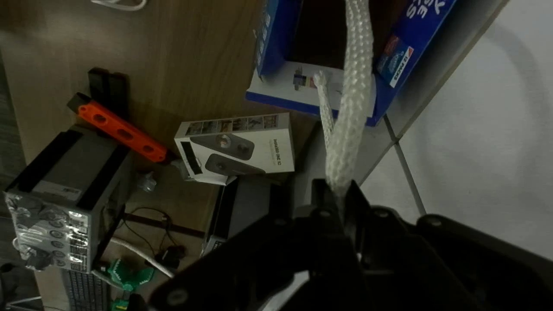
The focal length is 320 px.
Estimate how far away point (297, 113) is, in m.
0.650
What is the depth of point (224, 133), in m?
0.619
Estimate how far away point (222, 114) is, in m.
0.660
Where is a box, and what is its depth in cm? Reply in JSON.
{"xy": [236, 146], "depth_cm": 63.2}
